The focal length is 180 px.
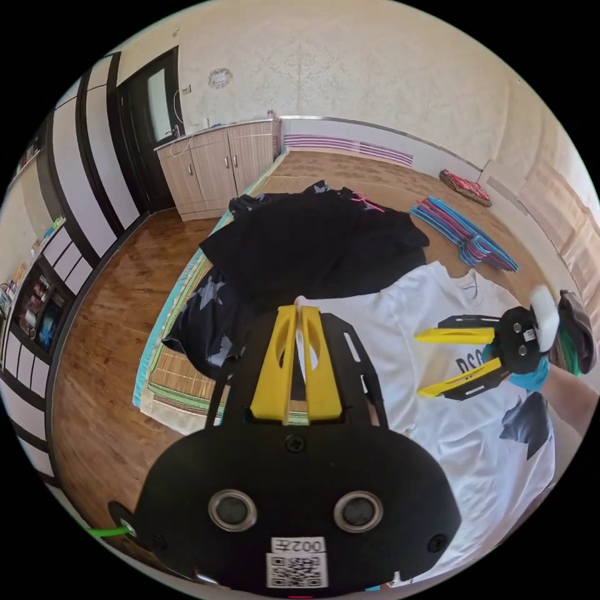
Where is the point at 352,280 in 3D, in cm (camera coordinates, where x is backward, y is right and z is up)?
(-34.0, 9.7, 4.9)

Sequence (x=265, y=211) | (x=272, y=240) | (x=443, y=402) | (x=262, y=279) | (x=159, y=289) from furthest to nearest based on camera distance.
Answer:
(x=159, y=289), (x=265, y=211), (x=272, y=240), (x=262, y=279), (x=443, y=402)

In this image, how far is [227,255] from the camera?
15.36 inches

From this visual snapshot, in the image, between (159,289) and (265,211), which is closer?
(265,211)

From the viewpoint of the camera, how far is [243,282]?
0.346m

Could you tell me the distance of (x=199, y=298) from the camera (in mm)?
326

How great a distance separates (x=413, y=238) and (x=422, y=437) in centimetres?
45.9

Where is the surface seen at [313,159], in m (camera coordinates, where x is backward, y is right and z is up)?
(-1.107, 0.078, 1.142)

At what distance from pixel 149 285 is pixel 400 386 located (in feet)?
5.473

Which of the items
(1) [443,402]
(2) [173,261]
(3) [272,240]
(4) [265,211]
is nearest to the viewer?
(1) [443,402]

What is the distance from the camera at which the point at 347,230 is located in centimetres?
42.9

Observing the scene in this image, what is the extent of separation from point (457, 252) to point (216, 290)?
0.757 m

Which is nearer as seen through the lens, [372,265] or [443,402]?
[443,402]

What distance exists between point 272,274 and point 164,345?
26.0cm

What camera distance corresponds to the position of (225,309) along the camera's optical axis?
0.314 meters

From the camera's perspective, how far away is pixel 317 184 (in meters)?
0.633

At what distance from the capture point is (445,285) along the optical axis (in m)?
0.347

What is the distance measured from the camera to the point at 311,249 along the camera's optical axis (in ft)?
1.270

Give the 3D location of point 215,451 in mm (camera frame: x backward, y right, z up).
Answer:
(-40, -28, -46)

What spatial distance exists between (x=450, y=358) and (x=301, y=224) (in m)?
0.470

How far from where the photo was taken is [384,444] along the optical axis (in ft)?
0.143

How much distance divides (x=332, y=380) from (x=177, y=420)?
291mm

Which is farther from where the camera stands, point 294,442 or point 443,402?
point 443,402
